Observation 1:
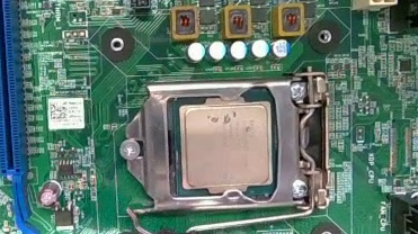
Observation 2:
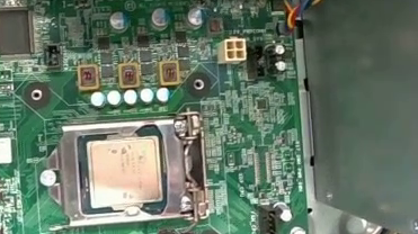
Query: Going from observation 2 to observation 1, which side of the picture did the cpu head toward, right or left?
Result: right
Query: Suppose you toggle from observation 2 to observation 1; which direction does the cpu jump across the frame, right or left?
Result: right
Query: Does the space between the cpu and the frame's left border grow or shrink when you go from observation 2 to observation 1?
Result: grow
